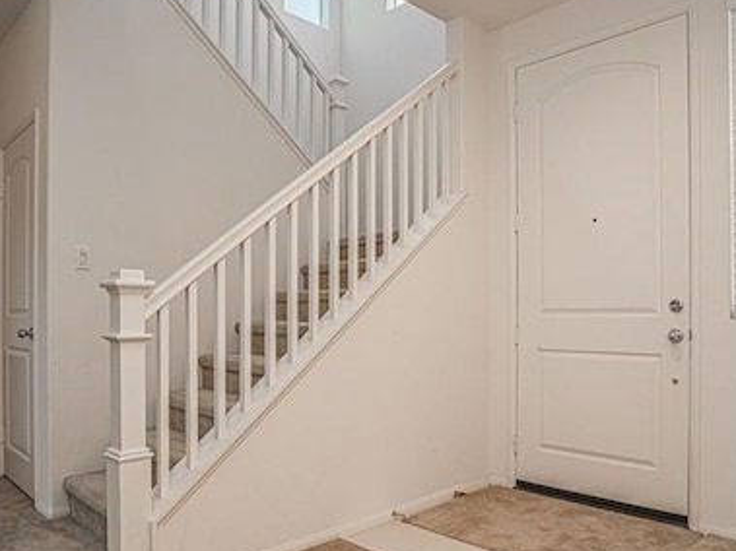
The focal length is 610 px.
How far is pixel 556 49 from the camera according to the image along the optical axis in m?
3.23

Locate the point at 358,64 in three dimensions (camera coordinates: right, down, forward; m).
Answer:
(-0.09, -1.79, 5.23)

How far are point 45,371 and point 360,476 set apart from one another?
1562 millimetres

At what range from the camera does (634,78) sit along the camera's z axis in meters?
2.95

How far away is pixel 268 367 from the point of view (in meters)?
2.33

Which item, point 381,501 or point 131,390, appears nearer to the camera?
point 131,390

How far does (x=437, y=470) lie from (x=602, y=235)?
4.63ft

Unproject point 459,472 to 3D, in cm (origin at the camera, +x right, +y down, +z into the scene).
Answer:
(47, 103, 316)

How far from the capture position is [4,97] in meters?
3.52

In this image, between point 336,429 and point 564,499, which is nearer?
point 336,429

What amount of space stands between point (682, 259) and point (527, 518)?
4.46 ft

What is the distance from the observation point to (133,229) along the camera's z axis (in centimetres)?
314

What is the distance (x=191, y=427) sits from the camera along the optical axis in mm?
2107

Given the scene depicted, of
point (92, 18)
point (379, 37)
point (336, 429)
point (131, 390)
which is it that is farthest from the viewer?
point (379, 37)

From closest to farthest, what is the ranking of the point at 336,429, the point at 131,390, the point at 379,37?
the point at 131,390 < the point at 336,429 < the point at 379,37

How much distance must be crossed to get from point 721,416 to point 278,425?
6.09 feet

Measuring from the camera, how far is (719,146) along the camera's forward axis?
267 centimetres

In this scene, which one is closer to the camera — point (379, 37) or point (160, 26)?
point (160, 26)

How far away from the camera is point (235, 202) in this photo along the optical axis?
3628 mm

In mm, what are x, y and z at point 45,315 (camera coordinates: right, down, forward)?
(-1520, 189, 2799)

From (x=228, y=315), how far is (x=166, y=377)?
5.15 ft

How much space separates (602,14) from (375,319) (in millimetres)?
1874

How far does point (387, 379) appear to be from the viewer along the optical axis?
9.12 ft
